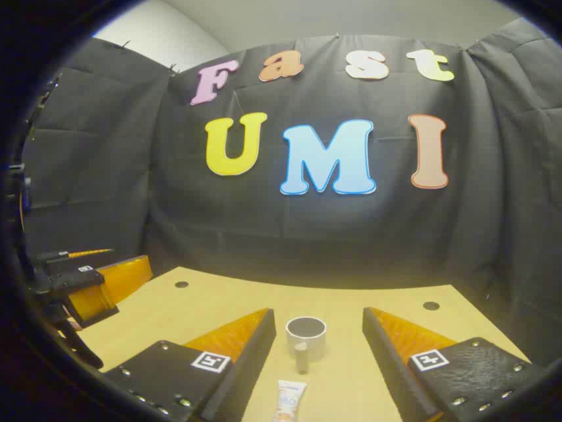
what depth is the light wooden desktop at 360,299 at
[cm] 54.4cm.
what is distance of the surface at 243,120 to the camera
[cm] 84.5cm.
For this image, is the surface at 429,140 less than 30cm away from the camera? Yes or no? No.
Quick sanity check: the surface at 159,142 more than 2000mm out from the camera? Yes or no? No.
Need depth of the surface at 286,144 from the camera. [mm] 774mm.
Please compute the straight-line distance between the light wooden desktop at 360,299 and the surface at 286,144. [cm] 66.3cm.
